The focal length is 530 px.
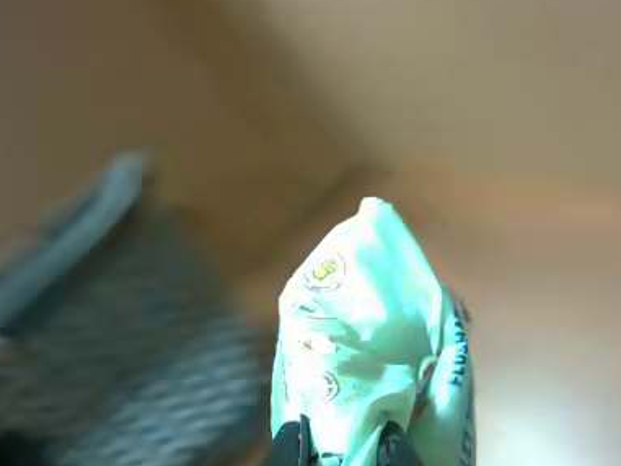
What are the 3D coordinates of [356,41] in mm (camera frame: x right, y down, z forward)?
(62, -253, 708)

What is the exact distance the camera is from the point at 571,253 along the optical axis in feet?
1.543

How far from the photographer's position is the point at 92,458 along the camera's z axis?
51.0cm

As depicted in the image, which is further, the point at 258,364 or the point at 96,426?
the point at 258,364

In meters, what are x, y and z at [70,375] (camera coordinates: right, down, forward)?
(-0.207, 0.124, 0.467)

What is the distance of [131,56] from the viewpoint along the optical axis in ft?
2.683

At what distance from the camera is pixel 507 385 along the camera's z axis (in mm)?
410

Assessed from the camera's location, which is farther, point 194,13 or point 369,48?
point 194,13

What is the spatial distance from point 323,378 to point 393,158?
2.670 ft

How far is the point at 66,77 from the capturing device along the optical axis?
799 mm

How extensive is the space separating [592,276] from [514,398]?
5.09 inches

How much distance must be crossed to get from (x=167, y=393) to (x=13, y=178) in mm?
482

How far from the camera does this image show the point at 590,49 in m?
0.423

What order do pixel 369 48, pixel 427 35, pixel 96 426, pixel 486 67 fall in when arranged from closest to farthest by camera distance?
pixel 96 426, pixel 486 67, pixel 427 35, pixel 369 48

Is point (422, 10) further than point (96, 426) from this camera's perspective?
Yes

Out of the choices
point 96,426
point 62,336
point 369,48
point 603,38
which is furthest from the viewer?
point 369,48

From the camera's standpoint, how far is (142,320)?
468 millimetres

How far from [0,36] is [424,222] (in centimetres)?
63.8

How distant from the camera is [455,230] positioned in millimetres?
619

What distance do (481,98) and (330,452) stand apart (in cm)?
56.6

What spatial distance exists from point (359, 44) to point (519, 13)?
0.284 meters

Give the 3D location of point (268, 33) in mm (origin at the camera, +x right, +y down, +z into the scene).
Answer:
(-66, -320, 867)

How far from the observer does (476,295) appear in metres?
0.513
